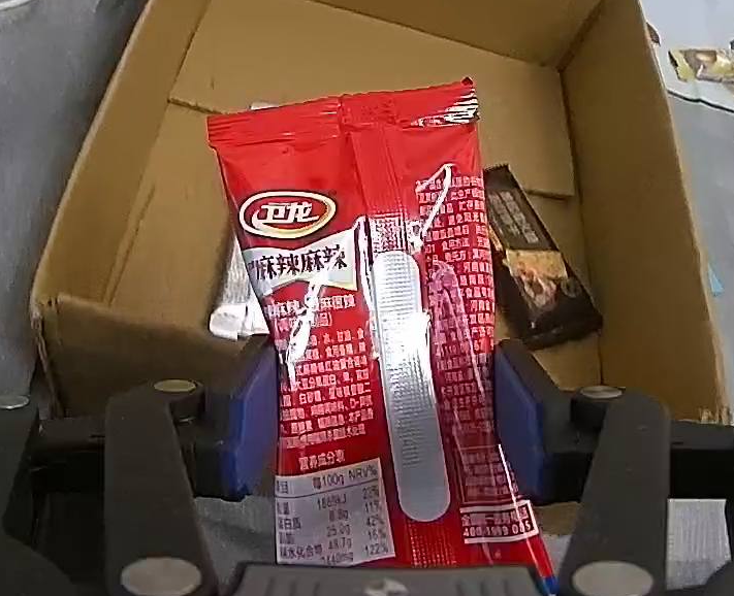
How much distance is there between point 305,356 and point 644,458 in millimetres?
81

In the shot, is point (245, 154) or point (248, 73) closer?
point (245, 154)

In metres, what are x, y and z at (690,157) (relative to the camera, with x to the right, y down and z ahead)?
(0.259, -0.107, 0.571)

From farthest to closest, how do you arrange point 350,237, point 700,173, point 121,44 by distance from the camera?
point 700,173 > point 121,44 > point 350,237

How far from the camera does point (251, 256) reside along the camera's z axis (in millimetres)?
155

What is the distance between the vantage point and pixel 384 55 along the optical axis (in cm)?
50.7

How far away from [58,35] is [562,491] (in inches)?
12.68

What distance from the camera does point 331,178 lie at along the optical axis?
0.527 feet

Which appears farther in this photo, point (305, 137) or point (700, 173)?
point (700, 173)

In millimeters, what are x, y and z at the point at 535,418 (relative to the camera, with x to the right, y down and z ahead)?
(25, 18, 112)

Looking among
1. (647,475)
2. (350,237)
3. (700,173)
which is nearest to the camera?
(647,475)

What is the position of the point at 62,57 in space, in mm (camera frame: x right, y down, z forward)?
(-148, -111, 336)

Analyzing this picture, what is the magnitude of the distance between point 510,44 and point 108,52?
29.3cm

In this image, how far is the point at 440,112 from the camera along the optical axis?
0.167 m

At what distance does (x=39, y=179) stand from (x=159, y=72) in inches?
3.94

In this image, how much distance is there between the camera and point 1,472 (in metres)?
0.080

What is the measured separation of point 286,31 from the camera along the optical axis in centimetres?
49.3

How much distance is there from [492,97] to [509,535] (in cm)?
41.3

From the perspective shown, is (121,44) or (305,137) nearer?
(305,137)

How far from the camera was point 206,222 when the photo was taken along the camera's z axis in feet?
1.322

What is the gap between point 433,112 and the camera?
167 mm

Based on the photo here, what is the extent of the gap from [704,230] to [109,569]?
54.4 centimetres

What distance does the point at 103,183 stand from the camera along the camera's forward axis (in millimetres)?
320
